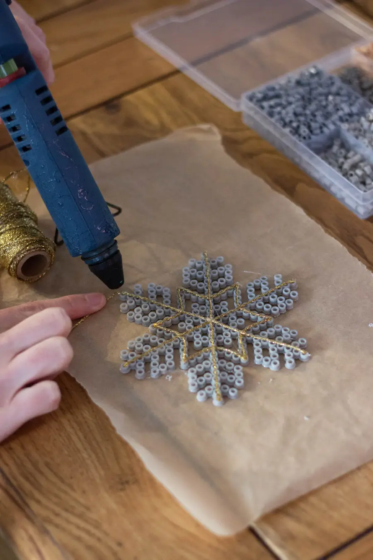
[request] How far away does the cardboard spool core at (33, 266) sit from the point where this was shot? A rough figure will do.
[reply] That's 46 centimetres.
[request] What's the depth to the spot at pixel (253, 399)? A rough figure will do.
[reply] 41 centimetres, roughly.
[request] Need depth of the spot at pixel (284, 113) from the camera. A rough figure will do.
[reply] 52 centimetres or so.
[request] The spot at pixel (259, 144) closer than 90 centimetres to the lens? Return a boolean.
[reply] True
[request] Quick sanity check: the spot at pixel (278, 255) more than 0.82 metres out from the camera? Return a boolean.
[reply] False
